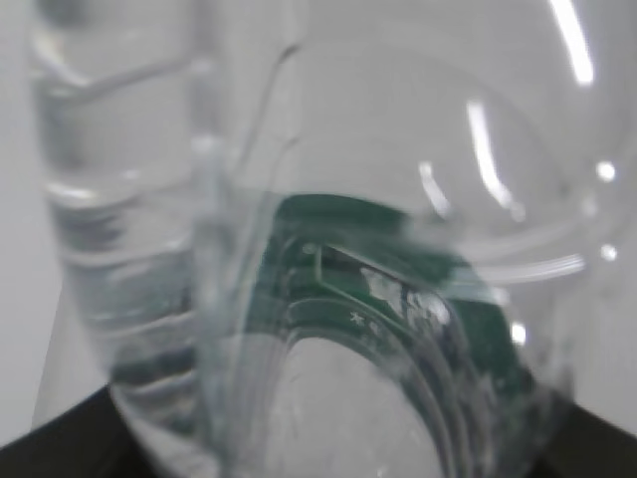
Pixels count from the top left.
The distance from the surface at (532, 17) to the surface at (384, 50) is 10 cm.
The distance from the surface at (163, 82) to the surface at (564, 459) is 32 cm.
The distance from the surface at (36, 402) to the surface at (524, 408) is 45 cm.
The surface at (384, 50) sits 33 cm from the camera.
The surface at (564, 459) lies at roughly 6 cm from the camera.
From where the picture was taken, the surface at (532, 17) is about 32 cm away.
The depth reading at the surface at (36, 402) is 42 cm.
